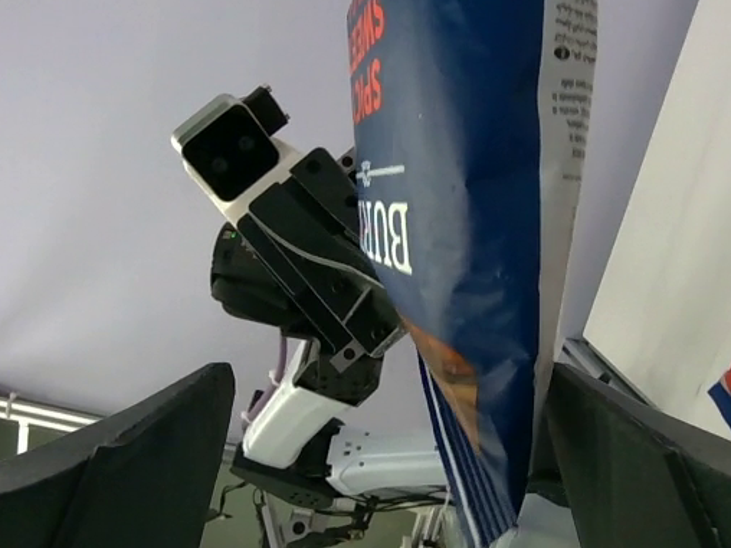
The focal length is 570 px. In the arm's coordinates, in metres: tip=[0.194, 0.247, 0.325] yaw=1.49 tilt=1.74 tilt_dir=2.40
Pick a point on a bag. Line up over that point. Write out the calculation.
Bag: pixel (471, 45)
Going straight down, the gripper lands at: (435, 389)
Gap right in the picture ≈ 0.079 m
Gap up in the picture ≈ -0.025 m (as if seen from straight overhead; perspective puts the point's pixel above the landing spot)
Picture right, in the arm's axes = (cos(yaw), sin(yaw)) = (cos(1.49), sin(1.49)) = (0.081, 0.997)
Picture up, in the arm's axes = (-sin(yaw), cos(yaw)) = (-0.997, 0.081)
Move = gap right × picture right + gap up × picture up = 0.079 × (0.081, 0.997) + (-0.025) × (-0.997, 0.081) = (0.031, 0.077) m
Target = tip + move = (0.194, 0.247) + (0.031, 0.077) = (0.225, 0.324) m
Distance to move = √(0.031² + 0.077²) = 0.083 m
Lined up before moving (within 0.02 m)? 0.083 ≥ 0.02, so no
